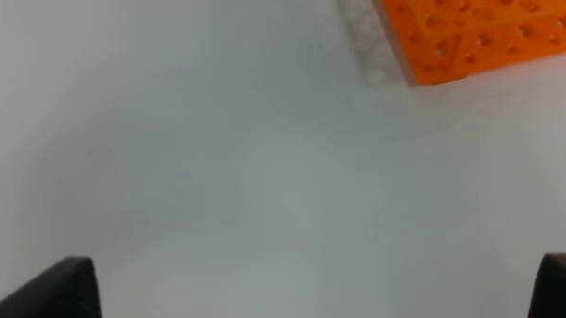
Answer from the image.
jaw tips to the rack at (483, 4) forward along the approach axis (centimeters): 37.3
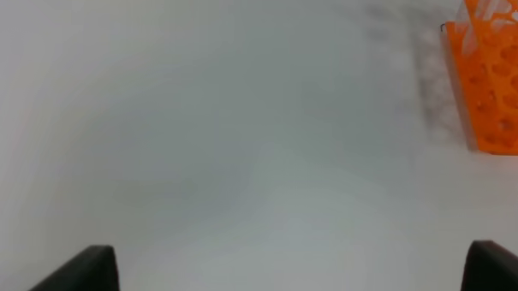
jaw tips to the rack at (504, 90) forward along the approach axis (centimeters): 34.0
